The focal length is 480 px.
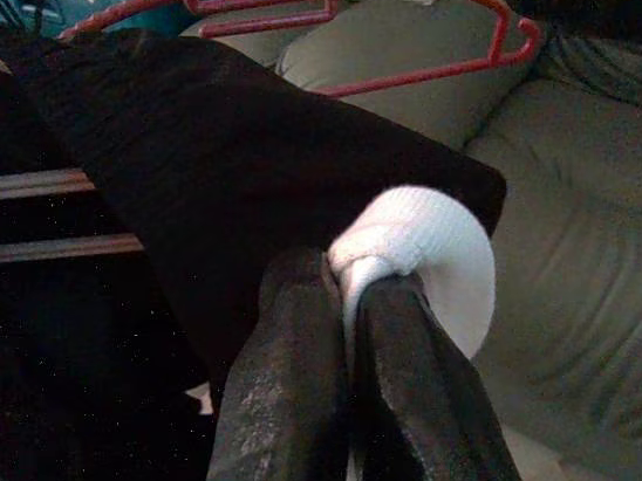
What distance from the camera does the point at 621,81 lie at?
2.414 ft

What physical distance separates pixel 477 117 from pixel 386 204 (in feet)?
2.00

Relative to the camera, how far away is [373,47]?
568 mm

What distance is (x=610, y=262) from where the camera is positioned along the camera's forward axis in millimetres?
495

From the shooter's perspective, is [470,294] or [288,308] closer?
[288,308]

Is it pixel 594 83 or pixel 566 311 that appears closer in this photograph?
pixel 566 311

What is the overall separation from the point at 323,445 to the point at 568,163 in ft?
2.21

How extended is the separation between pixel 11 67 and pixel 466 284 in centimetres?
11.7

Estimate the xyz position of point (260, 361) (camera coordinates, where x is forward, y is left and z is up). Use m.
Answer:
(0.063, 0.008, -0.016)

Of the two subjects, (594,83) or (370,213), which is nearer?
(370,213)

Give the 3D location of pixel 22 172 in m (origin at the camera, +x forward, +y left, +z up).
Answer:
(0.134, 0.085, 0.019)

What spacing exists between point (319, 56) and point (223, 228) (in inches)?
19.25

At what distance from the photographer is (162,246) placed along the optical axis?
0.360ft

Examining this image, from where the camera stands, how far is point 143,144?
110 mm

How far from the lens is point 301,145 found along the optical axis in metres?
0.12

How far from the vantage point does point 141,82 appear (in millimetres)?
114

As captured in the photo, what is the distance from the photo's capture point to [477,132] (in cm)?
66.7

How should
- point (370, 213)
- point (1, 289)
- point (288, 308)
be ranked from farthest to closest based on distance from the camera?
1. point (1, 289)
2. point (370, 213)
3. point (288, 308)

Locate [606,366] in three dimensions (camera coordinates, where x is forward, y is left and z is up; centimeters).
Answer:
(45.9, -26.9, -11.9)

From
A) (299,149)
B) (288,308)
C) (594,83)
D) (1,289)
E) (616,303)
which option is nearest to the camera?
(288,308)

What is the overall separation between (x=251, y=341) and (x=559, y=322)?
0.48 metres

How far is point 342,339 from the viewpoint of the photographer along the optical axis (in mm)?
69

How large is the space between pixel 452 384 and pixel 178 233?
0.239 feet
